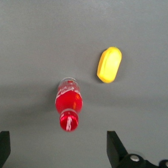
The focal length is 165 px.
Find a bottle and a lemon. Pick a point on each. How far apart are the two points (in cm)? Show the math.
Bottle: at (68, 105), depth ~ 26.8 cm
Lemon: at (110, 64), depth ~ 36.5 cm
Offset in the image plane ~ 12.0 cm
Depth offset = 36.5 - 26.8 = 9.7 cm
Straight-line distance = sqrt(offset in the image plane**2 + depth offset**2) = sqrt(12.0**2 + 9.7**2) = 15.4 cm
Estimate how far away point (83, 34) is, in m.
0.386
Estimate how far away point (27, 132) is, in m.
0.439
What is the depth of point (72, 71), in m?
0.405
